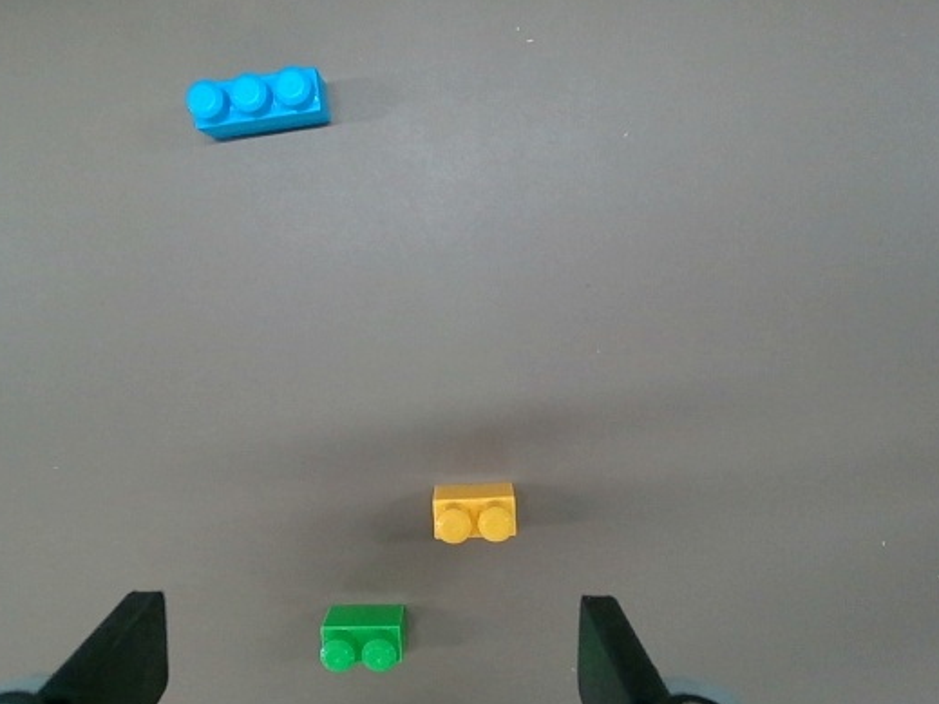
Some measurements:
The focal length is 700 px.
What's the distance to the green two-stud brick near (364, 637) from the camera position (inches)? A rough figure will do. 21 in
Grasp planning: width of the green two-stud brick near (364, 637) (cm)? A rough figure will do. 7 cm
